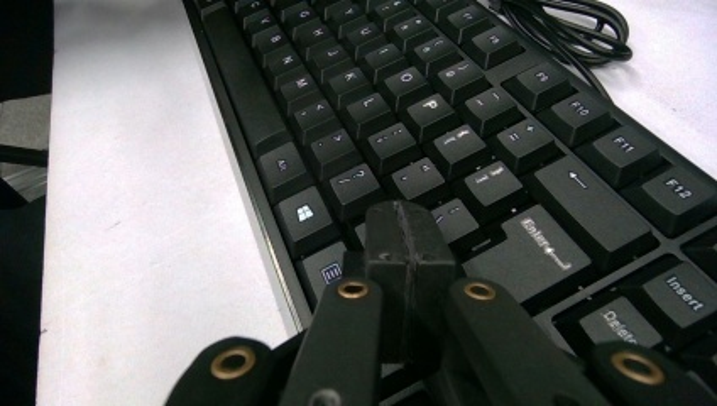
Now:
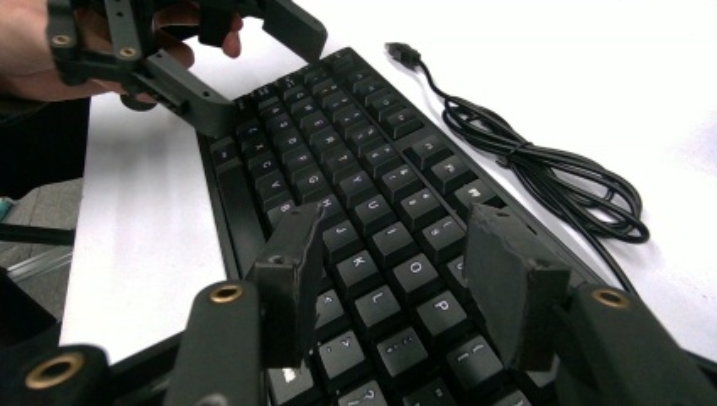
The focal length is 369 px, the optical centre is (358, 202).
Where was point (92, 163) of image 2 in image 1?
[63, 22]
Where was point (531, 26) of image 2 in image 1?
out of view
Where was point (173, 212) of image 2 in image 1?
[158, 62]
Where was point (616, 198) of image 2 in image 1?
[605, 28]
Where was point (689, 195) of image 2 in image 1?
[675, 31]
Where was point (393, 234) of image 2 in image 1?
[386, 54]
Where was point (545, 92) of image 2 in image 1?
out of view
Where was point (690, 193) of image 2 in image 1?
[677, 29]
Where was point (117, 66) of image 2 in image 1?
out of view
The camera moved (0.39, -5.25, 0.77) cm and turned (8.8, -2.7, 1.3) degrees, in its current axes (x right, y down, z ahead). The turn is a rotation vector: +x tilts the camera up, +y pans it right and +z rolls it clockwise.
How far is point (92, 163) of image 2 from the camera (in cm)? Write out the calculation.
Match in image 1: (63, 22)
Lens distortion: small
Without the rotation = (63, 22) rotated by (-8.8, 2.7, -1.3) degrees = (103, 98)
Disparity in y = 98 − 163 = -65 px
Pixels from centre = 98 − 202 = -104 px
Depth = (focal length × move down − pixels from centre × move ahead) ÷ disparity = (369 × (-5.25) − (-104) × 0.77) ÷ (-65) = (-1937.25 − (-80.08)) ÷ (-65) = -1857.17 ÷ (-65) = 28.6 cm
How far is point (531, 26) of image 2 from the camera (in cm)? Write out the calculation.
Match in image 1: out of view, so can't triangulate
Depth ≈ 28.0 cm
